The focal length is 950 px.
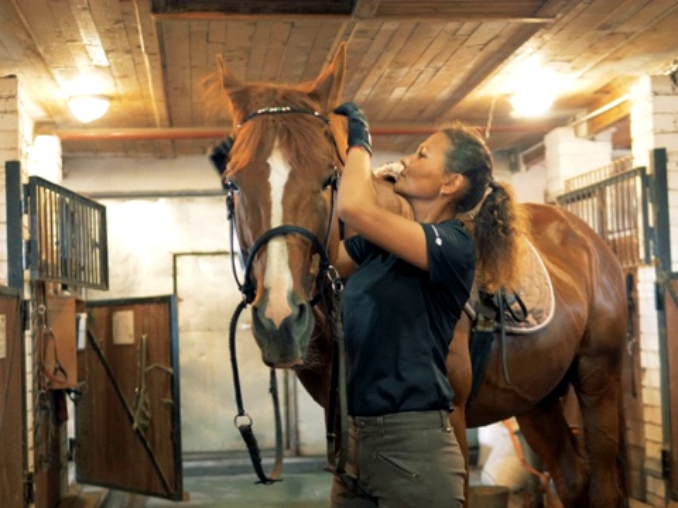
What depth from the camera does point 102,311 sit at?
664 cm

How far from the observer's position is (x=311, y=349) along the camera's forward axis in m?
2.31

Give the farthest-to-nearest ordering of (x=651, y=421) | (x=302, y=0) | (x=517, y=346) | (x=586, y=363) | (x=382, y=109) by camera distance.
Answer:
(x=382, y=109)
(x=651, y=421)
(x=302, y=0)
(x=586, y=363)
(x=517, y=346)

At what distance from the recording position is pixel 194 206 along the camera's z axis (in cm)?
842

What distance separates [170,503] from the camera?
6.80 meters

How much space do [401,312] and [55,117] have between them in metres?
5.37

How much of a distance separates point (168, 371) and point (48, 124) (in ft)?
6.90

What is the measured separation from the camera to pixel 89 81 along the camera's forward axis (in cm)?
576

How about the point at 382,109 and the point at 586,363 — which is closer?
the point at 586,363

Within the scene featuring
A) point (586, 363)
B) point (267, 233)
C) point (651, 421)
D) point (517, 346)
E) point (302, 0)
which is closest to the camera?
point (267, 233)

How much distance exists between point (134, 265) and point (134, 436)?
2.28m

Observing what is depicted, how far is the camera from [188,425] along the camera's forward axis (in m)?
8.29

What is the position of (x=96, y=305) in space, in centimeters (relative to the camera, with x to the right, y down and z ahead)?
(-167, 36, 661)

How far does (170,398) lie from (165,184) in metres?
2.75

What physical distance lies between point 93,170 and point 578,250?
5539 mm

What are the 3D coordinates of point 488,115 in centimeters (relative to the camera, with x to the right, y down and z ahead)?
(112, -105, 709)

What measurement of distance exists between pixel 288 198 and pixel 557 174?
5.44 metres

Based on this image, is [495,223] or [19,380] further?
[19,380]

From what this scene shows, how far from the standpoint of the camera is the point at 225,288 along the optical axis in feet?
27.5

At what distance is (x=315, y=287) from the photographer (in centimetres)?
216

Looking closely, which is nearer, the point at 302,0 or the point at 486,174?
the point at 486,174

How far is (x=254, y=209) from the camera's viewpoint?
2132 mm

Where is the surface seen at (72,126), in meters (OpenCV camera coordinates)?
(-1.95, -0.93, 7.00)
